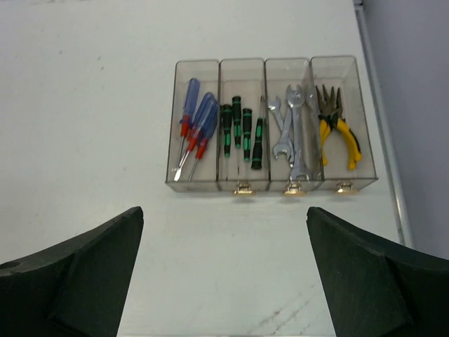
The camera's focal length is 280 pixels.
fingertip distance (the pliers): 40.8 cm.
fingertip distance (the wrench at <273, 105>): 39.9 cm.
